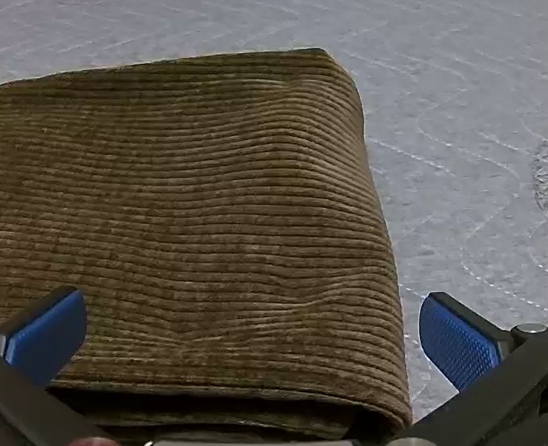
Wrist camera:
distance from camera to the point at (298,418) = 22 centimeters
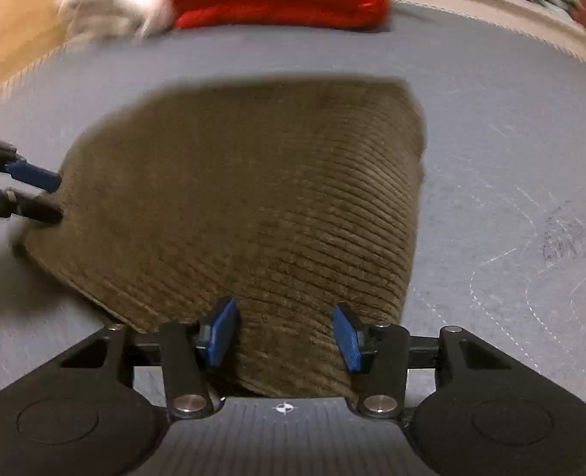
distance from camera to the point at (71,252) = 22 centimeters
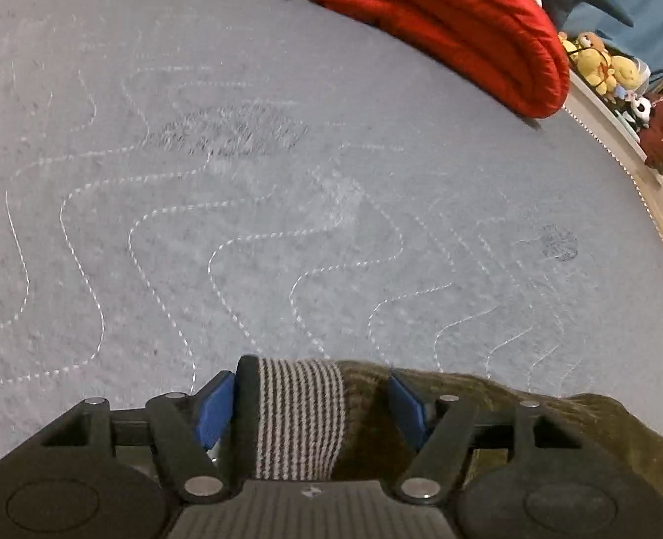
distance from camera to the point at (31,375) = 13 centimeters
